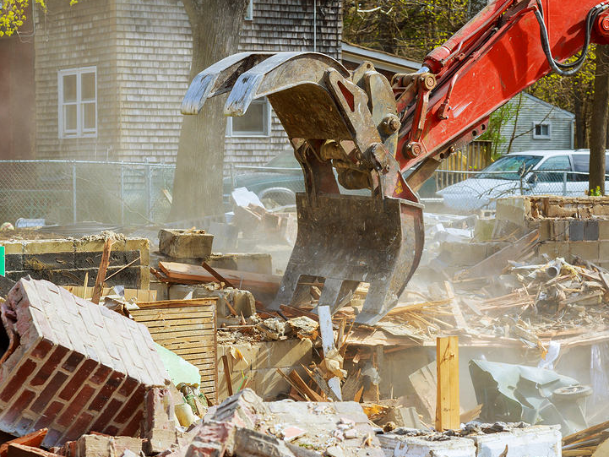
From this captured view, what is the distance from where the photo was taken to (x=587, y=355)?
548 inches

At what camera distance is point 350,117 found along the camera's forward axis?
11.0m

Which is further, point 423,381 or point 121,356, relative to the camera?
point 423,381

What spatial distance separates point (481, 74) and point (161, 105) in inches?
798

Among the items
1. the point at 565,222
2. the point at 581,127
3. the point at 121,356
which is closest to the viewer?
the point at 121,356

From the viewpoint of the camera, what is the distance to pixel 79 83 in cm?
3336

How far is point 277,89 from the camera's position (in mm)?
9774

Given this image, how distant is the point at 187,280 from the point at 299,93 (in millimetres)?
2724

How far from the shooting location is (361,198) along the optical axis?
39.7ft

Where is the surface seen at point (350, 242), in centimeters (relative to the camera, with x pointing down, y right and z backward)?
(12, 41, -1232)

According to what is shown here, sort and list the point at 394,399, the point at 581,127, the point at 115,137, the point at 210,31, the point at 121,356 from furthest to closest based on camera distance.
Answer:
the point at 581,127, the point at 115,137, the point at 210,31, the point at 394,399, the point at 121,356

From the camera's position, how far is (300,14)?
3436 centimetres

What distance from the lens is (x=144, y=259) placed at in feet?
43.2

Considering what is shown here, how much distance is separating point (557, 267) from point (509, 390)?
5022 mm

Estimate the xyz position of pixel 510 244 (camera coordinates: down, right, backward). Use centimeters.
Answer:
(20, 263, -1743)

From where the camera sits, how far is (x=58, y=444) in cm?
706

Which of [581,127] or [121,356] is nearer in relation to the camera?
[121,356]

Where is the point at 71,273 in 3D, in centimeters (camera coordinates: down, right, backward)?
(42, -217, -1282)

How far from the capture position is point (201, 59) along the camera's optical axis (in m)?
23.3

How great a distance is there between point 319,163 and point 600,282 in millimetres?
4769

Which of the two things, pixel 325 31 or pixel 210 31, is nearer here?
pixel 210 31

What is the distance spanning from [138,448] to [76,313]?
1621mm

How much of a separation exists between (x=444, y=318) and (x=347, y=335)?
245cm
